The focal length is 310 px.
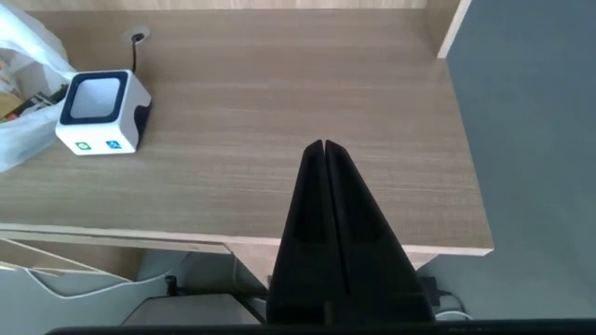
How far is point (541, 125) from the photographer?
53.11 inches

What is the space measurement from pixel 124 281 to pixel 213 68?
0.899 m

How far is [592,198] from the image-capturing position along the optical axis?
3.841ft

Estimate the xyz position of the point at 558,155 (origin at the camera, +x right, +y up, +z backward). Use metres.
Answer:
(1.099, 0.044, -1.268)

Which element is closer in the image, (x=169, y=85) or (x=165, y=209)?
(x=165, y=209)

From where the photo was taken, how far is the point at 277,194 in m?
0.414

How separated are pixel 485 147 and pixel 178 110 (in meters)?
1.279

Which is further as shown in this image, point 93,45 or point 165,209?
point 93,45

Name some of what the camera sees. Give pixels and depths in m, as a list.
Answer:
- scanner [101,112]: 0.425 m

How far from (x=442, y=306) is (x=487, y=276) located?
0.649ft

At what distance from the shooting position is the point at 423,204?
398mm

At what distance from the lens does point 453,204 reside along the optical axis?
0.397 m

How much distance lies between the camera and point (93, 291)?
1.050 m

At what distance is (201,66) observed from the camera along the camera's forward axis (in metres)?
0.554

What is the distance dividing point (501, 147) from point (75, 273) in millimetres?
1745

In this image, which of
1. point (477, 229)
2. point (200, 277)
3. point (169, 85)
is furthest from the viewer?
point (200, 277)

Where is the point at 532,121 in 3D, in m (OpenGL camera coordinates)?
(1.062, 0.203, -1.362)

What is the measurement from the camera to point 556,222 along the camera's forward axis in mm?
1125
